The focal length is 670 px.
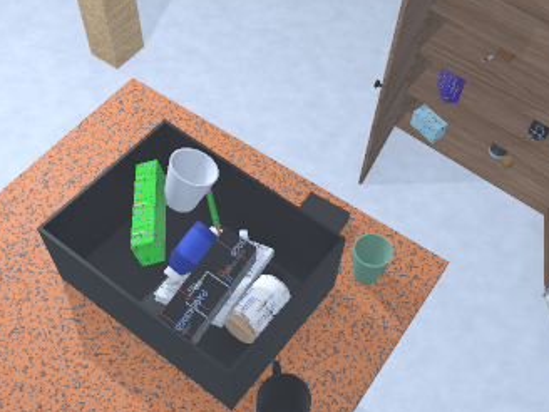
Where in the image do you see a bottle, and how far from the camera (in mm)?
[189, 250], 1136 mm

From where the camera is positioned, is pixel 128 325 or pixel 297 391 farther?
pixel 128 325

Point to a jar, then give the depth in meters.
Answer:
(256, 309), 1.132 meters

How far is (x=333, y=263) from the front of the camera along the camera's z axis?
1.13 metres

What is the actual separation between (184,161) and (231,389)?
406mm

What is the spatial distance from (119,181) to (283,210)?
0.30m

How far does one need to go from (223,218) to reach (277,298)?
235mm

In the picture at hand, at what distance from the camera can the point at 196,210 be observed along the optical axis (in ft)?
4.34

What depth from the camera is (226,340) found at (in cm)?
117.0

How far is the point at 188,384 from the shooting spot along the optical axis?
1126 mm

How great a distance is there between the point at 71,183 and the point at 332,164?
138.0 cm

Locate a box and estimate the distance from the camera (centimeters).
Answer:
[149,213], 109.4 centimeters

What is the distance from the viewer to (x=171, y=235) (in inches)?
50.69

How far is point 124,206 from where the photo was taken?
1267mm

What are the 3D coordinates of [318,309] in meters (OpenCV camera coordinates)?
(0.081, 0.188, 1.213)

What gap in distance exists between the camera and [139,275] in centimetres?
123.7

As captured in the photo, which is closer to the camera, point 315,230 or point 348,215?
point 315,230

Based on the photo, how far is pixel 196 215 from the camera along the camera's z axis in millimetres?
1315

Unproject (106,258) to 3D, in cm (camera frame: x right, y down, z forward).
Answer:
(-31.2, 9.8, 125.4)
